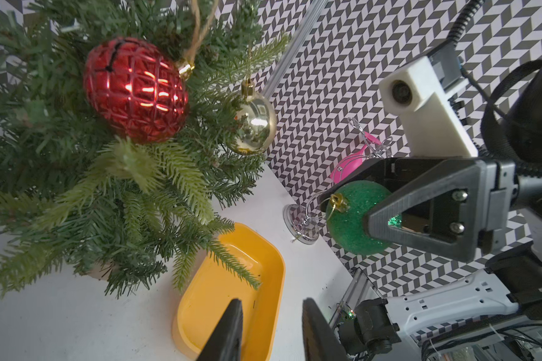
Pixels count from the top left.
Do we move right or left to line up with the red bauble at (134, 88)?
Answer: Left
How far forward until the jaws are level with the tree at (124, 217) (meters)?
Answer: 0.089 meters
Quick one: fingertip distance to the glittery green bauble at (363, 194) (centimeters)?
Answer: 11.1 centimeters
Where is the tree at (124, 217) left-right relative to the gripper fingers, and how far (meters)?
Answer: 0.116 meters to the left
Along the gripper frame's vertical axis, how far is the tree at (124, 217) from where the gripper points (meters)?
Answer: 0.021 meters down
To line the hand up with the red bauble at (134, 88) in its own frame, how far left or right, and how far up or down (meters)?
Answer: 0.063 meters to the left, 0.080 meters up
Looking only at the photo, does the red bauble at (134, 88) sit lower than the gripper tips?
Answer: No
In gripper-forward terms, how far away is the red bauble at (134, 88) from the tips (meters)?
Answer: 0.056 meters
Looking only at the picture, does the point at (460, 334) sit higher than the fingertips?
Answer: No
